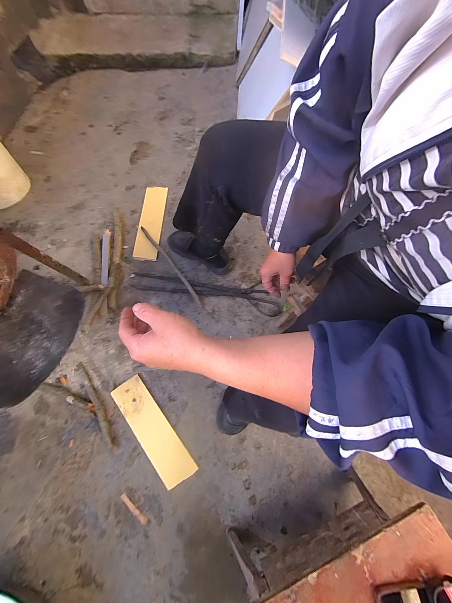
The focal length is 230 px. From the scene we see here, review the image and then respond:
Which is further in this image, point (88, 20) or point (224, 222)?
point (88, 20)

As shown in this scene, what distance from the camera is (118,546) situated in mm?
530

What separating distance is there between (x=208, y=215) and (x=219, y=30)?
133.7 centimetres

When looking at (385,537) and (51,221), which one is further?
(51,221)

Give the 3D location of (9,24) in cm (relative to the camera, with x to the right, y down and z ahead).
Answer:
(-97.4, -124.6, 101.9)

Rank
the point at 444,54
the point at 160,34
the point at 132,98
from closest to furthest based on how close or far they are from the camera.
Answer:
1. the point at 444,54
2. the point at 132,98
3. the point at 160,34

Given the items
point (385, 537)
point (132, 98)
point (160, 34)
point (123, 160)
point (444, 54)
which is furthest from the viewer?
point (160, 34)

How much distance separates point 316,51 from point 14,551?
1087 millimetres

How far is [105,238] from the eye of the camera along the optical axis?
807 mm

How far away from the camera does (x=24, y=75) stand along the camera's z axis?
1.196 meters

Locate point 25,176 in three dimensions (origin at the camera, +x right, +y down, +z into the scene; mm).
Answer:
(-792, -492, 892)

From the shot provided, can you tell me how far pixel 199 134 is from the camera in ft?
3.305

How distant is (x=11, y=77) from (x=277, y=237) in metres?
1.584

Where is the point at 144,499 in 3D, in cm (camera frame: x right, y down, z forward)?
(-20.1, 48.8, 55.9)

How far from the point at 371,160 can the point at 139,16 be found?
5.904ft

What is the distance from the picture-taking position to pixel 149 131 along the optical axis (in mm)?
1028

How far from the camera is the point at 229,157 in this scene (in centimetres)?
39.6

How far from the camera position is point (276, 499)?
0.562 metres

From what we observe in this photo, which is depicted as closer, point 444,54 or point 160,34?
point 444,54

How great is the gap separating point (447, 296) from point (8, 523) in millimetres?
958

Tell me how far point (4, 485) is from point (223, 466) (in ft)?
1.837

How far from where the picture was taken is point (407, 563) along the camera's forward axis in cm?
34.3

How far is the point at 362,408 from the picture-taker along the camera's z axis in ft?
0.574
